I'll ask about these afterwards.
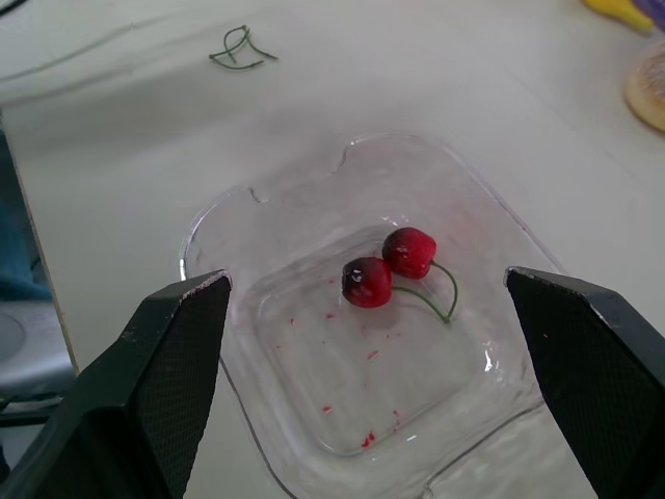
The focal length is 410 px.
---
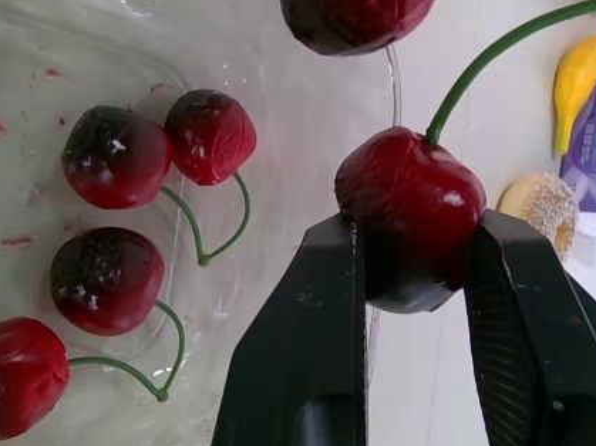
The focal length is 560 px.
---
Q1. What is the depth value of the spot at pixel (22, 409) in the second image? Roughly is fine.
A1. 156 millimetres

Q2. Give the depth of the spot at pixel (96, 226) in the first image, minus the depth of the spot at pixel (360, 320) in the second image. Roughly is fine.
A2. 207 millimetres

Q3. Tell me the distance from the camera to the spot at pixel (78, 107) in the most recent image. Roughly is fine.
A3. 177 millimetres

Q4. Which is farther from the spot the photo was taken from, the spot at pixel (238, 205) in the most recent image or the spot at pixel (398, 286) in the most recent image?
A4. The spot at pixel (238, 205) in the most recent image

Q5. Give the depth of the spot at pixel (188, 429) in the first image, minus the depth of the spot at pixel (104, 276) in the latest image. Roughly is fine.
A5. -98 millimetres

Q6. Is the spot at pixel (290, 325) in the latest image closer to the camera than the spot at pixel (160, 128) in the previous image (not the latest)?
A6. Yep

